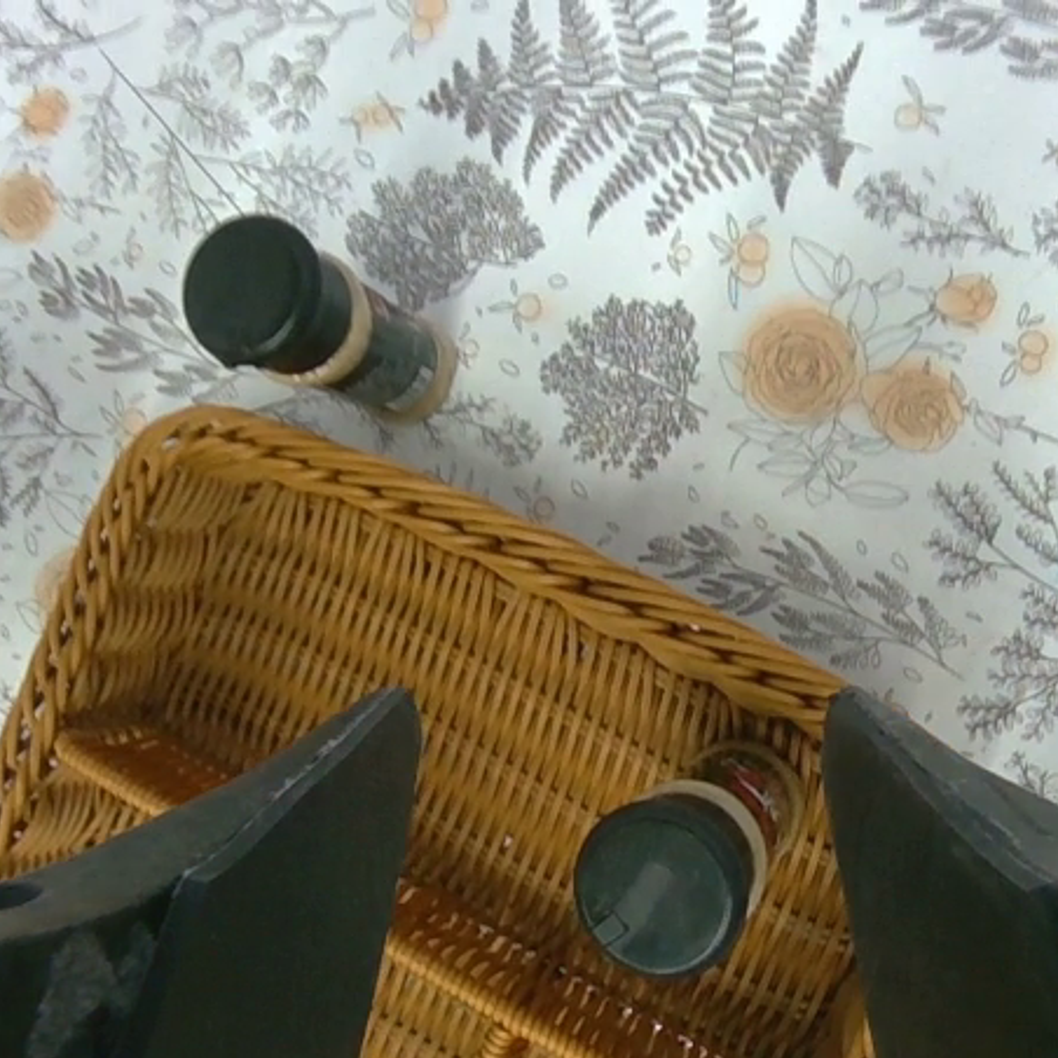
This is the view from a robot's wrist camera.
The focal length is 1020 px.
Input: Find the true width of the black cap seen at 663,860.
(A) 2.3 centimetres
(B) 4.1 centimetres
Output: (B) 4.1 centimetres
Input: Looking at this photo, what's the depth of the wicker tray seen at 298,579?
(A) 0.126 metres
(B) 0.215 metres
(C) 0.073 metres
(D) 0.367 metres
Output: (D) 0.367 metres
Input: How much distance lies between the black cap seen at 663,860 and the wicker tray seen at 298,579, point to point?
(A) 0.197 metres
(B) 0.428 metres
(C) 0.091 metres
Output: (A) 0.197 metres
